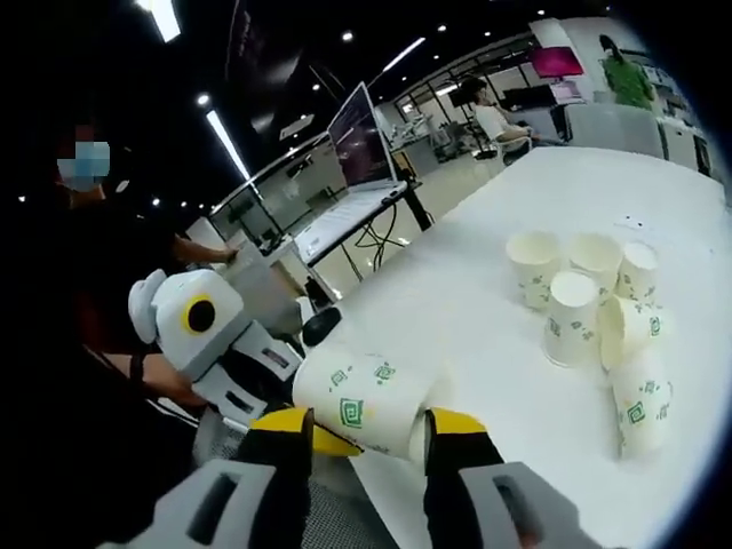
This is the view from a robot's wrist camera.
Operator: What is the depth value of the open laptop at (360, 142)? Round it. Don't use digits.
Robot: forty-nine centimetres
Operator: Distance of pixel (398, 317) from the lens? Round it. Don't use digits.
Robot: forty-one centimetres
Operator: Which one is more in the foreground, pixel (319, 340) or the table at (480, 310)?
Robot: the table at (480, 310)
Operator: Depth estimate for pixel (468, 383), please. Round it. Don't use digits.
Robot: twenty-five centimetres
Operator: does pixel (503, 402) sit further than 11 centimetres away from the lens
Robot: yes
